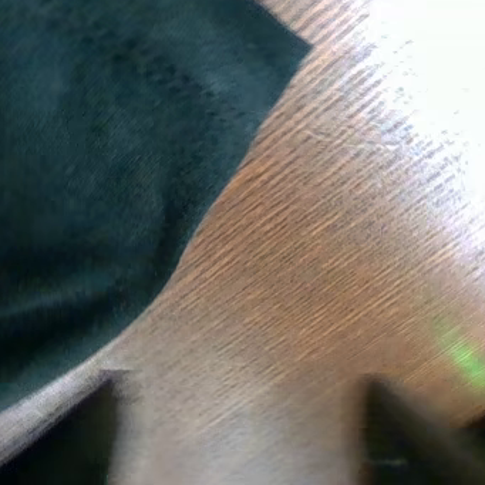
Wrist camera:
The end effector points straight at the fabric at pixel <32, 107> after shifting four centimetres left and six centimetres up.
